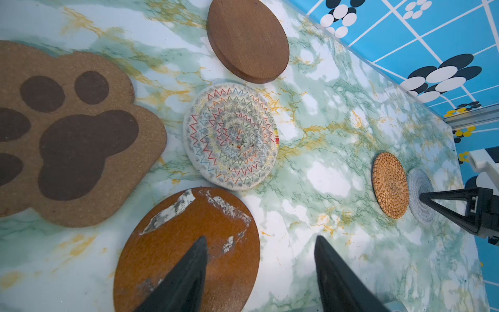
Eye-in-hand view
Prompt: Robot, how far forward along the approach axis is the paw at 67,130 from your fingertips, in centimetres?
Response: 5.2cm.

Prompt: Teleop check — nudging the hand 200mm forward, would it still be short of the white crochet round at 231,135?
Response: No.

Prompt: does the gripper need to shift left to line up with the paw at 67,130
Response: Yes.

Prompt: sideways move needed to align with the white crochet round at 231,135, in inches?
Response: Left 1.1in.

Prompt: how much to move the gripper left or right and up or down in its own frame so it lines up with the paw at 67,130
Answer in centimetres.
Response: Left 13.2cm; up 4.2cm.

